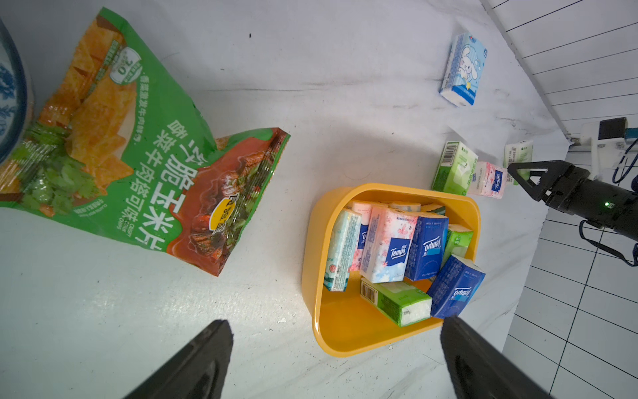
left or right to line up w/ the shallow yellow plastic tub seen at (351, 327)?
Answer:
Right.
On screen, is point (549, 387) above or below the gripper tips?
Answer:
Below.
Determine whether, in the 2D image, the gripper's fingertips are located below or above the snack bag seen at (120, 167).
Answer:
Below.
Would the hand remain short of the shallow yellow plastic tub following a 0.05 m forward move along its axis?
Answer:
Yes.
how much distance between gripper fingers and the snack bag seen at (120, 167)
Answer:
0.14 m.
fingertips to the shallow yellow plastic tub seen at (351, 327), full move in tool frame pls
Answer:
Right 0.02 m; down 0.15 m; forward 0.10 m.
